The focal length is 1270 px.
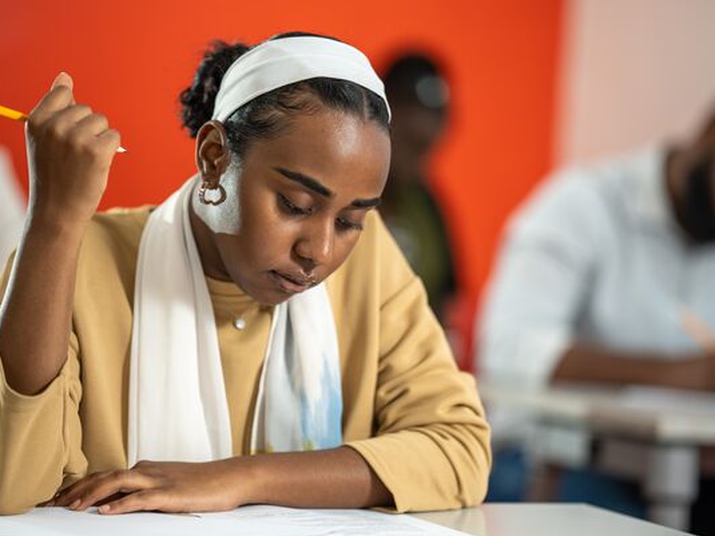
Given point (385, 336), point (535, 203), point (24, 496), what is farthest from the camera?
point (535, 203)

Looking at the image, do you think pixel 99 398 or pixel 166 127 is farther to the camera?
pixel 166 127

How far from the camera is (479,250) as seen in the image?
531cm

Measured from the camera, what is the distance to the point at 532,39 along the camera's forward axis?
5357mm

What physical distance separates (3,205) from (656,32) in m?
2.89

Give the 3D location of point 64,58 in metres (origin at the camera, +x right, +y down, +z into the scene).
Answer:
(-0.91, -0.65, 3.94)

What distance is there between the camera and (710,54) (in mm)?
4796

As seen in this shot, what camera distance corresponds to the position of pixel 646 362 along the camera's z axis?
10.0 feet

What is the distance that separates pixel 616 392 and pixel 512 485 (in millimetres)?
703

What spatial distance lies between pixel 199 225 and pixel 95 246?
0.13m

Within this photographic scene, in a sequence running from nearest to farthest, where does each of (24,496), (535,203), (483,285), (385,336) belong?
1. (24,496)
2. (385,336)
3. (535,203)
4. (483,285)

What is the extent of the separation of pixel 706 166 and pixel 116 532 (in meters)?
2.58

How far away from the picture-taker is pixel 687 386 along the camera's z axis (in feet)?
9.84

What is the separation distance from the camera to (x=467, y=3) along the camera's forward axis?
513cm

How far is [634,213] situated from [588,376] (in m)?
0.60

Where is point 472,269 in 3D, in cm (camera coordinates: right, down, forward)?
(48, 1, 531)

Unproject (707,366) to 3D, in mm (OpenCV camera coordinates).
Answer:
(830, 235, 3021)

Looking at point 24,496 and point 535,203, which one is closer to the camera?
point 24,496

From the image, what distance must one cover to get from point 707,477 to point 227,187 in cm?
188

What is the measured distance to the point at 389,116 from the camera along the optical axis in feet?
4.73

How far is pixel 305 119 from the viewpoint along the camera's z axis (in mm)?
1358

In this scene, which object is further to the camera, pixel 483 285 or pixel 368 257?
pixel 483 285

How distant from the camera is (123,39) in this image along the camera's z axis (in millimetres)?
4055
